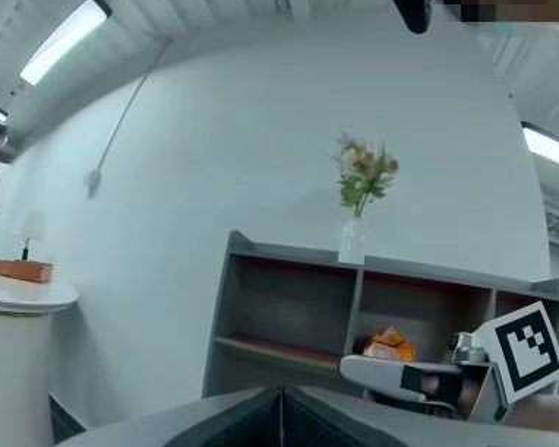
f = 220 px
The distance from the camera to the point at (442, 269) is 0.501 m.
The distance from the camera to the point at (477, 225) is 0.524 m.
The distance from the camera to the point at (212, 374) is 0.451 m.
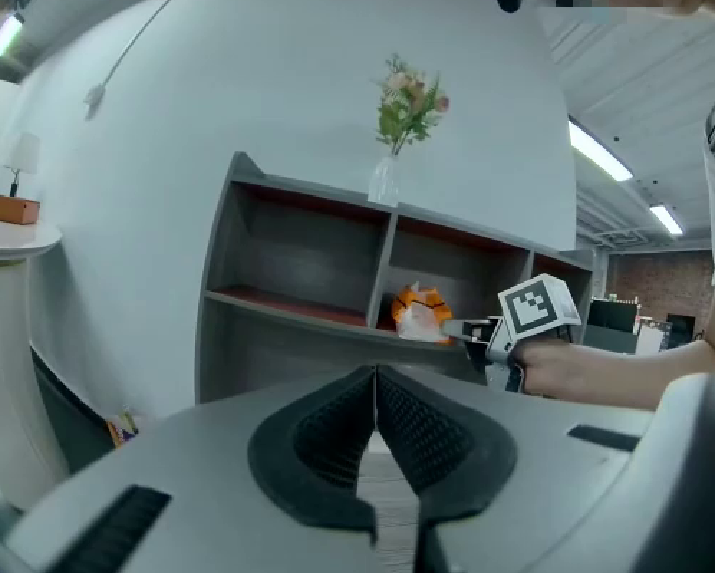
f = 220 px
The distance from the camera to the point at (497, 108) is 0.457 m.
The distance from the camera to the point at (494, 88) is 0.449 m.
The distance from the camera to the point at (435, 306) is 0.370 m.
